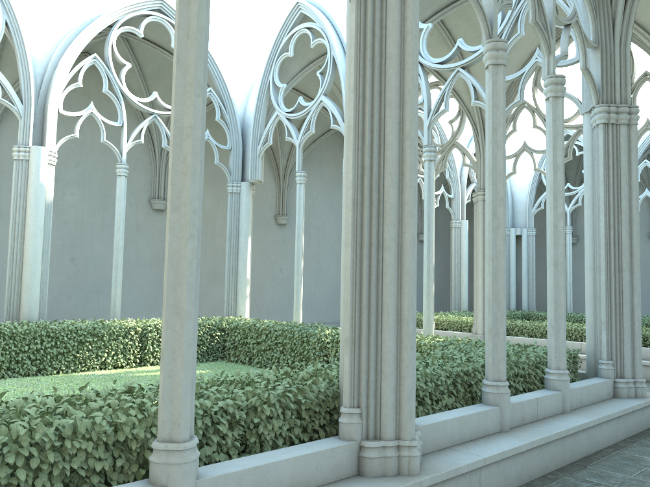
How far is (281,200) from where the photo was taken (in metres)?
19.8

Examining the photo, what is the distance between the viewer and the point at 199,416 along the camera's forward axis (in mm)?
3615

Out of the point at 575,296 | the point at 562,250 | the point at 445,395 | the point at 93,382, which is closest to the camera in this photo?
the point at 445,395

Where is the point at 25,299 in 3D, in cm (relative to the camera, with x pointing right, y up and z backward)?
(-528, -99, -1014)

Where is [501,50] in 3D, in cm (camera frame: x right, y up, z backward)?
(171, 187, -556)

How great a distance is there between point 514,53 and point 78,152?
11.2 meters

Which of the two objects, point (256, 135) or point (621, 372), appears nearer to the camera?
point (621, 372)

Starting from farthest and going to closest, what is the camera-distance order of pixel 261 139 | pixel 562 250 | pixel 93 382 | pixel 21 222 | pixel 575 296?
pixel 575 296, pixel 261 139, pixel 21 222, pixel 93 382, pixel 562 250

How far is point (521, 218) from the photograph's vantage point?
22643 mm

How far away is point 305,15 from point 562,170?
27.3 feet

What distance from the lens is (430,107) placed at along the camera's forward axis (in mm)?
9806

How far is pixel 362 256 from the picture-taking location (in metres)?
4.11

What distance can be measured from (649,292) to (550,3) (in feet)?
64.9

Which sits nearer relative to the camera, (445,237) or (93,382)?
(93,382)

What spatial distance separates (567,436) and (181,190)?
4.45m

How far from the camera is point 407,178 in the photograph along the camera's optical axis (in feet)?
13.6

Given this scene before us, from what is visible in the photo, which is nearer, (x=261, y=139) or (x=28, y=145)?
(x=28, y=145)

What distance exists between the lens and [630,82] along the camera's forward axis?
7.50m

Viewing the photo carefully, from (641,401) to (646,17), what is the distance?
767 cm

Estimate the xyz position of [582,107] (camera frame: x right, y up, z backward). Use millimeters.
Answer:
(3499, 1844, -7823)

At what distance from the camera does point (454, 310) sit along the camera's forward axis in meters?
19.6

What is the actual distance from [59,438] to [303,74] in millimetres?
11826

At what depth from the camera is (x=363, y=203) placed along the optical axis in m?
4.14
